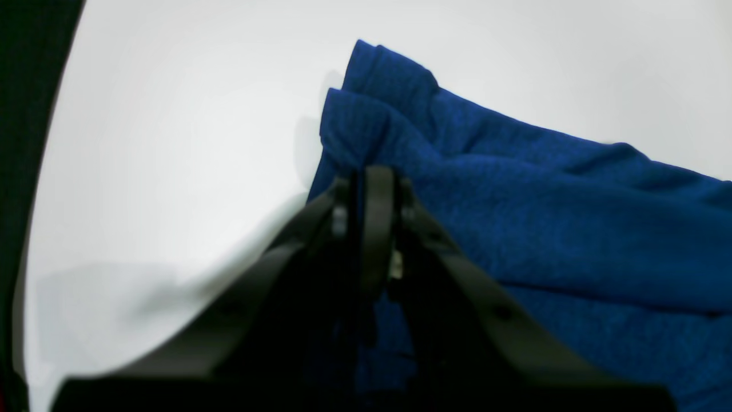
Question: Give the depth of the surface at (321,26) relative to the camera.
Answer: About 0.138 metres.

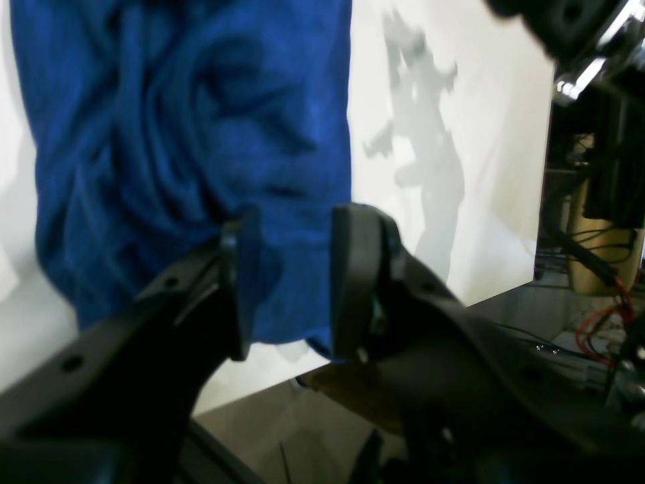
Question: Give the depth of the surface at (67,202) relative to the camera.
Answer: About 0.131 metres.

